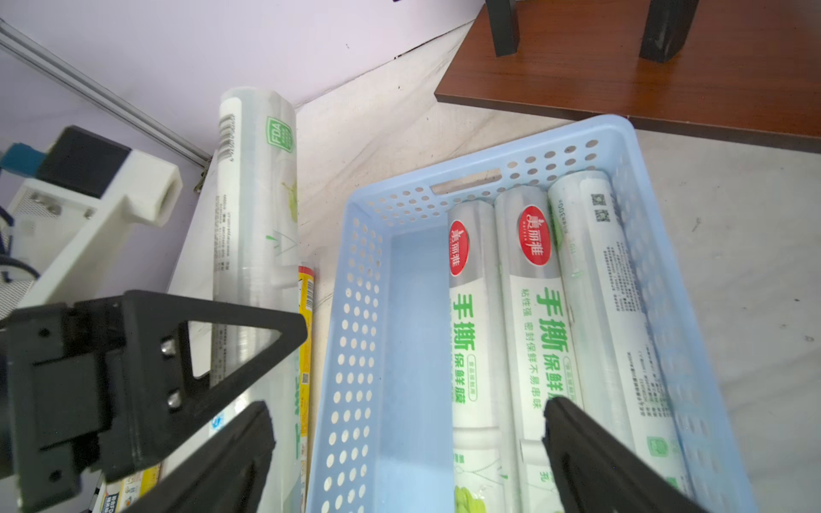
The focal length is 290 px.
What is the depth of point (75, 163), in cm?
14.8
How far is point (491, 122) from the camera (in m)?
0.365
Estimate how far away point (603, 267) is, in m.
0.213
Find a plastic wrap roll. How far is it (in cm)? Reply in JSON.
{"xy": [485, 471], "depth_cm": 20.5}
